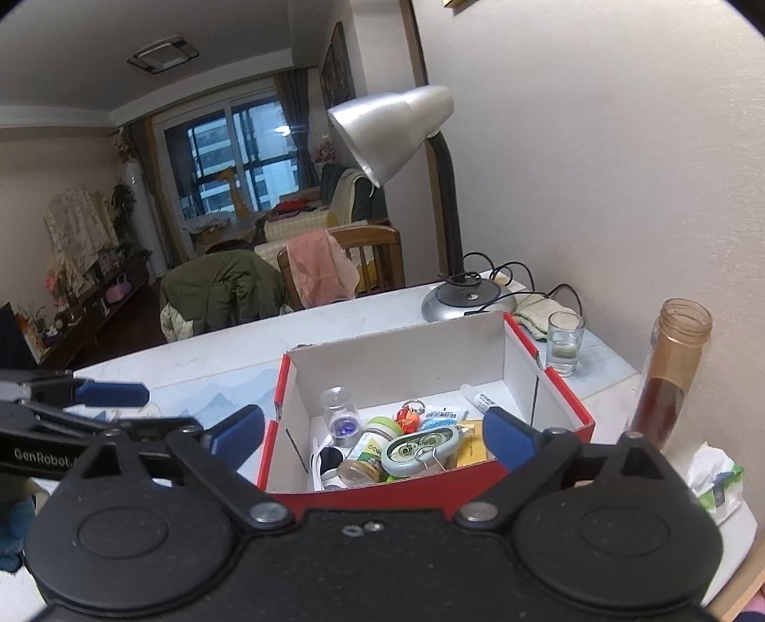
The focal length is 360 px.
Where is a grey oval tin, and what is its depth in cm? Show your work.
Position in the image: (422, 447)
Edge pixels: (381, 462), (460, 444)
Apparent span = √((460 − 381)² + (462 − 444)²) = 81 px
Physical span ≈ 7.9 cm
Distance = focal length × physical span ÷ apparent span = 360 × 7.9 ÷ 81 = 35.1 cm
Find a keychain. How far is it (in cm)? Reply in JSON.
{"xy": [409, 414], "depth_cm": 43.7}
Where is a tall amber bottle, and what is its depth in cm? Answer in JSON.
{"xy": [669, 378], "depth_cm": 25.3}
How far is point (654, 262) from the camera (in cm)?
41.1
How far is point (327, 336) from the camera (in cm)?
66.7
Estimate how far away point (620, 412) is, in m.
0.37
